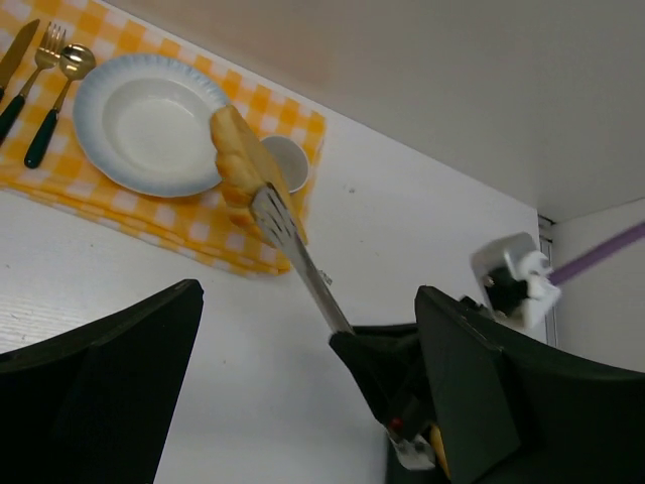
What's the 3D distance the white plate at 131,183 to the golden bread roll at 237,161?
roughly 22 centimetres
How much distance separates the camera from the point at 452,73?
roughly 60 centimetres
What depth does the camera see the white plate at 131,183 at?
roughly 48 centimetres
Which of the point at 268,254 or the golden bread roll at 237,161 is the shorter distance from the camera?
the golden bread roll at 237,161
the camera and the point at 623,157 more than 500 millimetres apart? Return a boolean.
true
